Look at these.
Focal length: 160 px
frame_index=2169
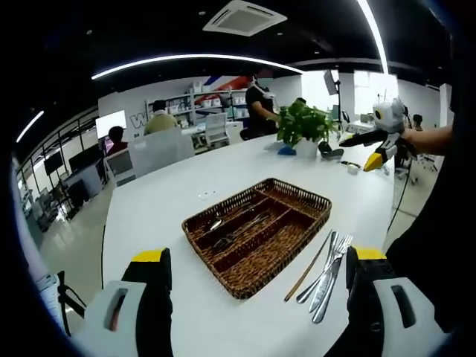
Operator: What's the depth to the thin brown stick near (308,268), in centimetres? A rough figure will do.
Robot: around 29 centimetres
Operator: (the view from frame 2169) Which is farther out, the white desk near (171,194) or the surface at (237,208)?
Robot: the white desk near (171,194)
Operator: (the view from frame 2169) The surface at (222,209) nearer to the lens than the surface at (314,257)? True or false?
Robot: false
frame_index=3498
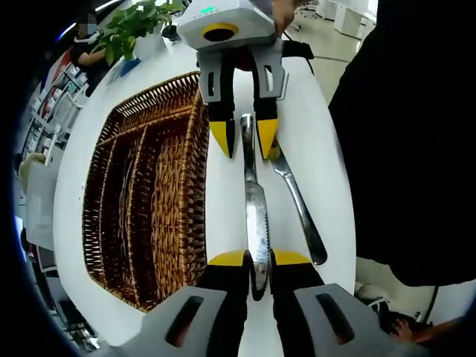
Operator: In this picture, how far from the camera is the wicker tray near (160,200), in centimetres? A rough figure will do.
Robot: around 19 centimetres
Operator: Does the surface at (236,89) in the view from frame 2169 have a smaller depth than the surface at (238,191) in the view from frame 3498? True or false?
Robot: false
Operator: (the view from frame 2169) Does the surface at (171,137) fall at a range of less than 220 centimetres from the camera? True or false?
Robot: true
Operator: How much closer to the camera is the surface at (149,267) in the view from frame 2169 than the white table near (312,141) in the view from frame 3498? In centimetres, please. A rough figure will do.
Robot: 13 centimetres
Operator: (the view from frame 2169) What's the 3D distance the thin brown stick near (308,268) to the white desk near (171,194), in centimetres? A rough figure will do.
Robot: around 61 centimetres
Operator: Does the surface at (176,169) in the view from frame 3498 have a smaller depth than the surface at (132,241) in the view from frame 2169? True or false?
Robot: true
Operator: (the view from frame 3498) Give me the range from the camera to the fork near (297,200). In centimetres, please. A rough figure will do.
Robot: around 18 centimetres
